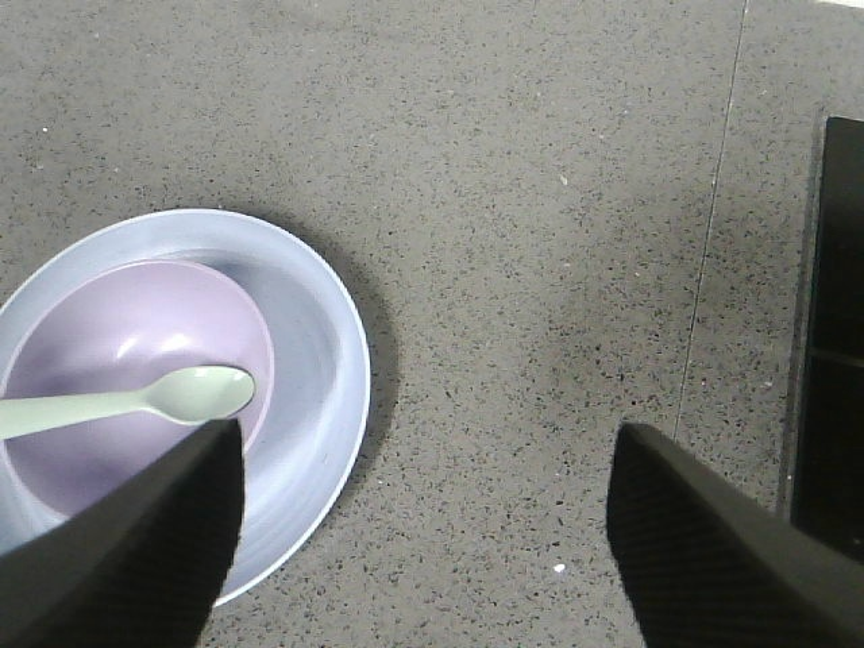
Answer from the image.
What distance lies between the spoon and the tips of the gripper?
About 0.274m
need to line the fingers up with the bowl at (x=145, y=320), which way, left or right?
Left
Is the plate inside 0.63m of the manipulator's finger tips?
Yes
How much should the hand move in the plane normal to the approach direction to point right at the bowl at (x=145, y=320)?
0.160m left, 0.075m down
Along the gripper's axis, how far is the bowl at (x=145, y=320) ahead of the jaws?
About 0.251m
